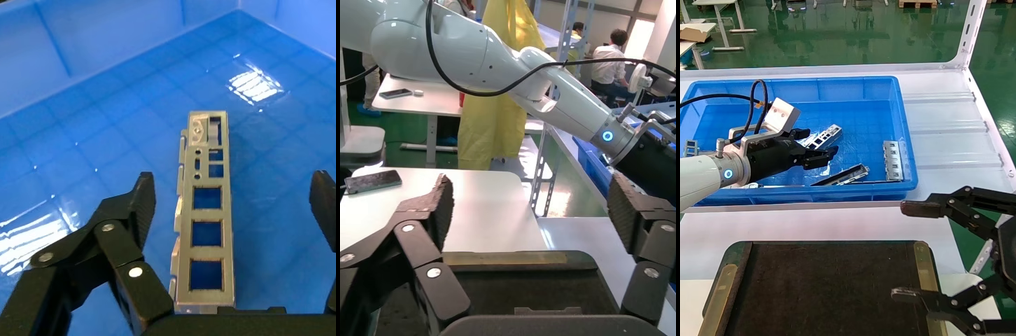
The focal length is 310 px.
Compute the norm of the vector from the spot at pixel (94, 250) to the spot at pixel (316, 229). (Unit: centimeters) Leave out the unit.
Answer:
12.3
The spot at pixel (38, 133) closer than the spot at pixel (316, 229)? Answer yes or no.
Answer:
no
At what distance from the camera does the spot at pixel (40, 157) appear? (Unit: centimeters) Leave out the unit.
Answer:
22.9
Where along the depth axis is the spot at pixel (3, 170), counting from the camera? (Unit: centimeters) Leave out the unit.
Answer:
22.7
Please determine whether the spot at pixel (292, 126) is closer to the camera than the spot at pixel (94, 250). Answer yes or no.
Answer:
no
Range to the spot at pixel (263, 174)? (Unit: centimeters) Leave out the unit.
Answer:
19.2
